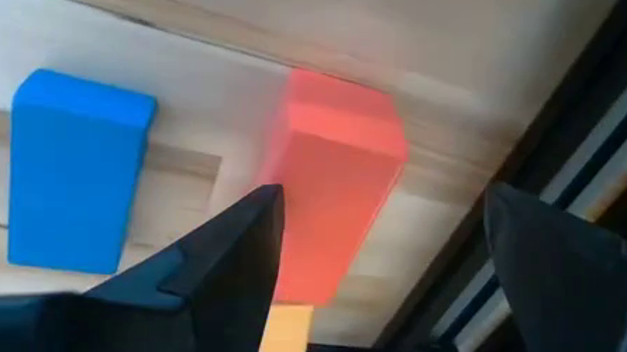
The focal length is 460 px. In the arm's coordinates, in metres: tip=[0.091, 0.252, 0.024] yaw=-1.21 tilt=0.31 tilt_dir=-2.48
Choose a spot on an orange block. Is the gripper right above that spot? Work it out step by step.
Orange block: at (338, 151)
Going straight down, the gripper lands at: (385, 185)
Error right in the image ≈ -0.012 m
Error up in the image ≈ 0.011 m
Image right, in the arm's axes = (cos(yaw), sin(yaw)) = (cos(-1.21), sin(-1.21)) = (0.353, -0.936)
Image up, in the arm's axes = (-sin(yaw), cos(yaw)) = (0.936, 0.353)
Move = error right × image right + error up × image up = -0.012 × (0.353, -0.936) + 0.011 × (0.936, 0.353) = (0.006, 0.015) m
Target = tip + move = (0.091, 0.252) + (0.006, 0.015) = (0.097, 0.267) m
Distance to move = √(0.006² + 0.015²) = 0.016 m
Lined up (within 0.02 m)? 0.016 < 0.02, so yes
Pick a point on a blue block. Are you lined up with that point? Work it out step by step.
Blue block: at (81, 120)
Going straight down, the gripper lands at: (385, 185)
Error right in the image ≈ -0.072 m
Error up in the image ≈ 0.015 m
Image right, in the arm's axes = (cos(yaw), sin(yaw)) = (cos(-1.21), sin(-1.21)) = (0.353, -0.936)
Image up, in the arm's axes = (-sin(yaw), cos(yaw)) = (0.936, 0.353)
Move = error right × image right + error up × image up = -0.072 × (0.353, -0.936) + 0.015 × (0.936, 0.353) = (-0.011, 0.073) m
Target = tip + move = (0.091, 0.252) + (-0.011, 0.073) = (0.080, 0.325) m
Distance to move = √((-0.011)² + 0.073²) = 0.074 m
Lined up (within 0.02 m)? 0.074 ≥ 0.02, so no
